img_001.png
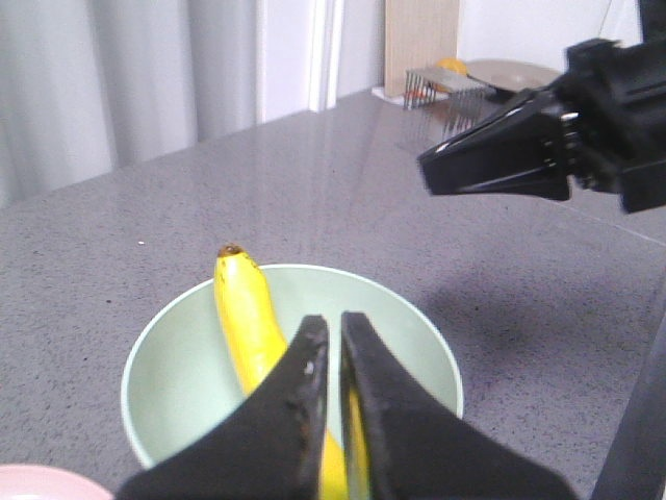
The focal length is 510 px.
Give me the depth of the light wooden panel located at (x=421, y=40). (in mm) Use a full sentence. From the lens, the light wooden panel located at (x=421, y=40) is about 1022mm away.
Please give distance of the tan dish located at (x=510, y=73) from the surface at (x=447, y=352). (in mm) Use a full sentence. The actual distance between the tan dish located at (x=510, y=73) and the surface at (x=447, y=352) is close to 926mm.
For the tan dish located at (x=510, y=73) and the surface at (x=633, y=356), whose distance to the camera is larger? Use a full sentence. Comparing the surface at (x=633, y=356) and the tan dish located at (x=510, y=73), the more distant object is the tan dish located at (x=510, y=73).
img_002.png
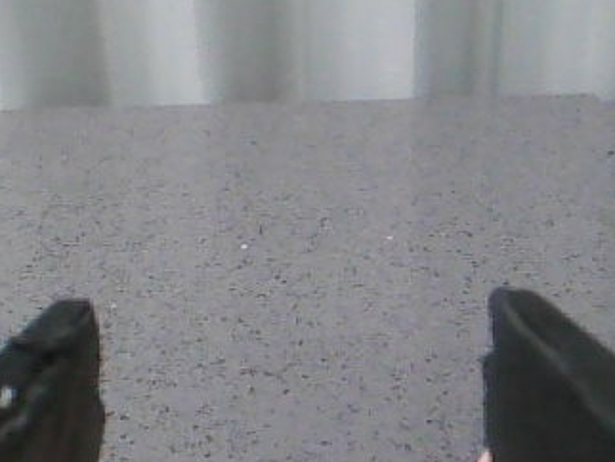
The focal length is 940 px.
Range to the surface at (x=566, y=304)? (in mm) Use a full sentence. The surface at (x=566, y=304) lies at roughly 438mm from the camera.
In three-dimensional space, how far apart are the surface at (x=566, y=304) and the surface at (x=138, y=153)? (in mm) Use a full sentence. The straight-line distance between the surface at (x=566, y=304) and the surface at (x=138, y=153) is 289mm.
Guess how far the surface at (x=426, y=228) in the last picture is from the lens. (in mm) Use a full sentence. The surface at (x=426, y=228) in the last picture is at a depth of 505mm.
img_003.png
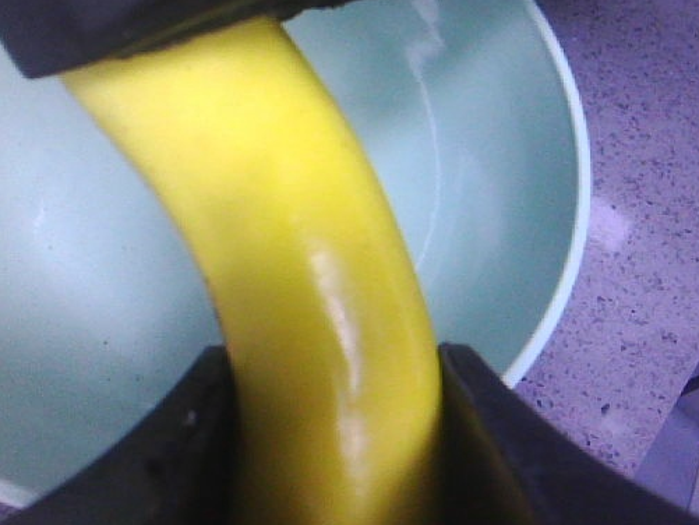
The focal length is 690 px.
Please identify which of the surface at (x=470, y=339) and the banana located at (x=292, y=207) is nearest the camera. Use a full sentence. In this photo, of the surface at (x=470, y=339) and the banana located at (x=292, y=207), the one closer to the camera is the banana located at (x=292, y=207).
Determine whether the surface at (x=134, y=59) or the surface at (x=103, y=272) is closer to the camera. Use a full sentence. Between the surface at (x=134, y=59) and the surface at (x=103, y=272), the lens is nearest to the surface at (x=134, y=59).
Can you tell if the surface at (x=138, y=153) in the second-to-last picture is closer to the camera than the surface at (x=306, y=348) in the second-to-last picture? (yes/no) No
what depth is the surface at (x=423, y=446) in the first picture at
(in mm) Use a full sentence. The distance from the camera to the surface at (x=423, y=446) in the first picture is 62mm.
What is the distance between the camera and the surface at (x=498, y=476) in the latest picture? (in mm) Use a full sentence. Seen from the camera, the surface at (x=498, y=476) in the latest picture lies at a depth of 78mm.
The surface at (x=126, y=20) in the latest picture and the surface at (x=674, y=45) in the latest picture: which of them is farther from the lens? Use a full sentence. Checking the surface at (x=126, y=20) in the latest picture against the surface at (x=674, y=45) in the latest picture, the farther from the camera turns out to be the surface at (x=674, y=45) in the latest picture.
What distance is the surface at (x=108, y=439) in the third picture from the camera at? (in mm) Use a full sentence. The z-distance from the camera to the surface at (x=108, y=439) in the third picture is 170mm.
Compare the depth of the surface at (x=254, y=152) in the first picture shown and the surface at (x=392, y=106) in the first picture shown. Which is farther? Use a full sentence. For the surface at (x=254, y=152) in the first picture shown versus the surface at (x=392, y=106) in the first picture shown, the deeper object is the surface at (x=392, y=106) in the first picture shown.
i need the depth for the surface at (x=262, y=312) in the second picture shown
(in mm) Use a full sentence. Along the camera's viewing axis, the surface at (x=262, y=312) in the second picture shown is 435mm out.
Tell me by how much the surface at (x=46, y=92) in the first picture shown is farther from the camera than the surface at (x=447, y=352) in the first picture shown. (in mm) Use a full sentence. The additional distance from the camera to the surface at (x=46, y=92) in the first picture shown, beyond the surface at (x=447, y=352) in the first picture shown, is 280mm.
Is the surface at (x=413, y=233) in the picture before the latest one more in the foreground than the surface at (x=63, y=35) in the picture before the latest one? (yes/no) Yes
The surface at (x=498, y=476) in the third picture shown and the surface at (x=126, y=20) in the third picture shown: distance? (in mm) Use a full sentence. The segment joining the surface at (x=498, y=476) in the third picture shown and the surface at (x=126, y=20) in the third picture shown has a length of 68mm.
